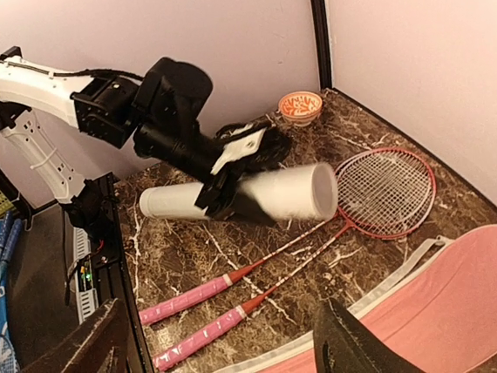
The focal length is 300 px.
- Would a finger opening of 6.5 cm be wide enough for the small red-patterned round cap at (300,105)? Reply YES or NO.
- NO
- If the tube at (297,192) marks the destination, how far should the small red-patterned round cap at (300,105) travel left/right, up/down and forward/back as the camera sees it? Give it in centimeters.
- 13.2 cm to the left, 19.2 cm down, 45.7 cm back
